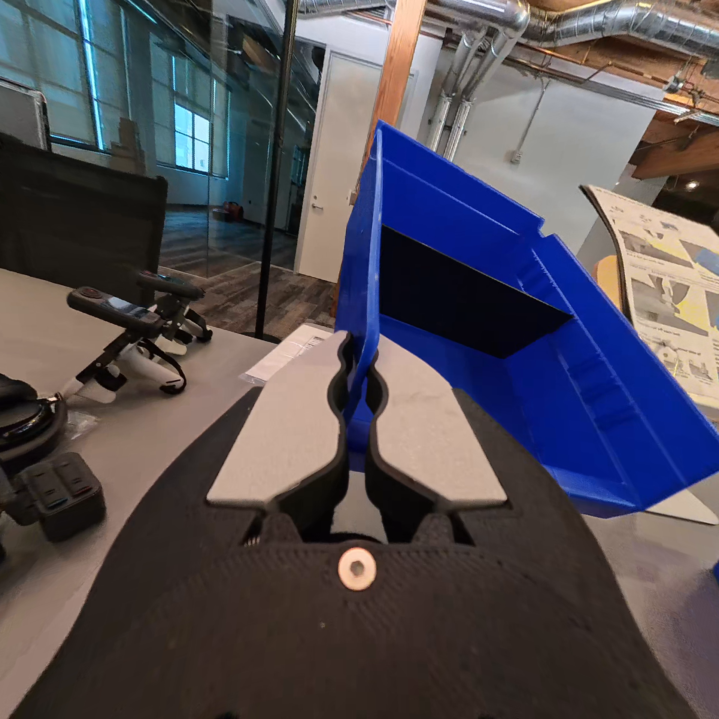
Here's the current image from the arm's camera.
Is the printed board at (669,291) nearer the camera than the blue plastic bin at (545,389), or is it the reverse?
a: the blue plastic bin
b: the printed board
a
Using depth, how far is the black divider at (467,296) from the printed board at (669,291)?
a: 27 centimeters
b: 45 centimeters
b
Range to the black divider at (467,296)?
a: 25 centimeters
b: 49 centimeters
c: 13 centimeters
a
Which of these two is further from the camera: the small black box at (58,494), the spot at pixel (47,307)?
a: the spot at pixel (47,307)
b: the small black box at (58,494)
a
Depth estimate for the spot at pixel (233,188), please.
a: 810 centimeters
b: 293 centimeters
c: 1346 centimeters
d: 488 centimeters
d
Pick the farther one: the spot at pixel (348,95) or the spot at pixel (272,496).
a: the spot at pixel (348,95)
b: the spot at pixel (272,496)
a
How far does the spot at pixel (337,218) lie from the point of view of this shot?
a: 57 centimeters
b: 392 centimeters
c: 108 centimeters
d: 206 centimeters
b
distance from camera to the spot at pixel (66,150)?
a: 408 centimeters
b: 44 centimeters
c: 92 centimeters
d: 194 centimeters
a
